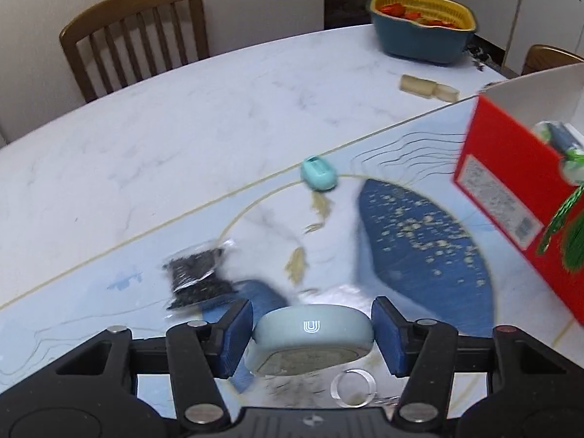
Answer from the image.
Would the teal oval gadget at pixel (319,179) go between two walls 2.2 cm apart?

no

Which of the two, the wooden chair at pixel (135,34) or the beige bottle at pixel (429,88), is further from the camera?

the wooden chair

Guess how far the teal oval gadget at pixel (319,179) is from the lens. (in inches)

approx. 13.6 in

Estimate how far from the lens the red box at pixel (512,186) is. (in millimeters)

approx. 289 mm

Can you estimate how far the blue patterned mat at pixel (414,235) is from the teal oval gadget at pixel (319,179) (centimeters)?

approx. 10.3 cm

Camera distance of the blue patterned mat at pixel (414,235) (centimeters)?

approx. 32.3 cm

